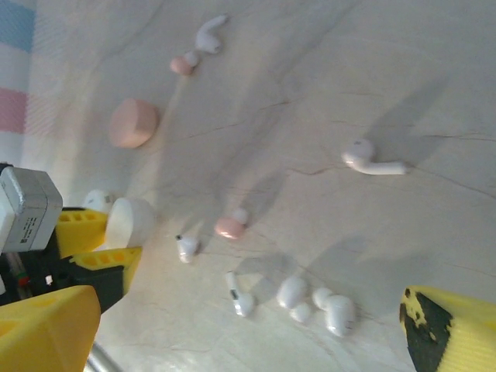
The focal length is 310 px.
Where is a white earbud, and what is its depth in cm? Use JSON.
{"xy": [359, 154], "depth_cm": 16.3}
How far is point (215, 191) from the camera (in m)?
0.244
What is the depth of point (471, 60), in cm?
13.9
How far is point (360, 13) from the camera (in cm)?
17.4
